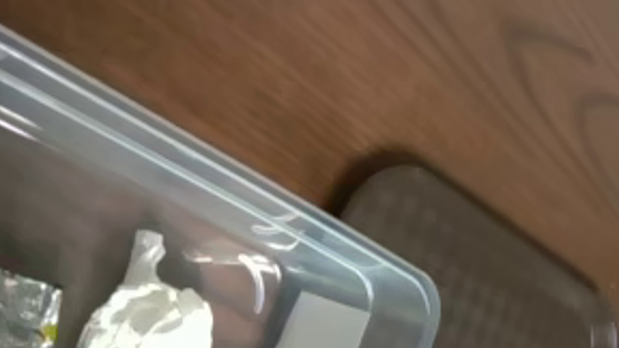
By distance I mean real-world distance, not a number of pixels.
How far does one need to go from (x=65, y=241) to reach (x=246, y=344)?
0.102 m

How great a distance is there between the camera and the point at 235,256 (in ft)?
1.110

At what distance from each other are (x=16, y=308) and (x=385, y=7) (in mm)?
242

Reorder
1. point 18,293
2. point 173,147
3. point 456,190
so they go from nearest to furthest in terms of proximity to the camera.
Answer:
point 173,147 < point 18,293 < point 456,190

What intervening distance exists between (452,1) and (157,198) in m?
0.219

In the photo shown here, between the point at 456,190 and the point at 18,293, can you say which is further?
the point at 456,190

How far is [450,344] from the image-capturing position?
1.405 feet

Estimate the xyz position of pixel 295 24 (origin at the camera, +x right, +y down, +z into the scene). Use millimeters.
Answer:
(-6, -75, 357)

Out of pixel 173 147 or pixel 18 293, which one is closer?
pixel 173 147

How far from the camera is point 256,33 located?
345mm

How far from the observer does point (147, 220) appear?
12.34 inches

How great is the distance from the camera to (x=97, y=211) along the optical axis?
30.1 cm

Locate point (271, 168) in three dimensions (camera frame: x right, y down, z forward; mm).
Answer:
(-18, -2, 352)

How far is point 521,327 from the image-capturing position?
0.468m

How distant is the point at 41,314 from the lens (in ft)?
0.890

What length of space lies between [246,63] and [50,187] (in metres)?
0.108

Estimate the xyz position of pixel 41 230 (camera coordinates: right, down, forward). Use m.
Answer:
(-0.106, 0.023, 0.288)

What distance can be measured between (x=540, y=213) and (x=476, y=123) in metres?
0.093

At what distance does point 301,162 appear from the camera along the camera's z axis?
1.187ft

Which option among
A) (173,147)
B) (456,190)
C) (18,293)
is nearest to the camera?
(173,147)

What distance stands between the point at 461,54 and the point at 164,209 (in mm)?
212

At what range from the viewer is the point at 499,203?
452 millimetres
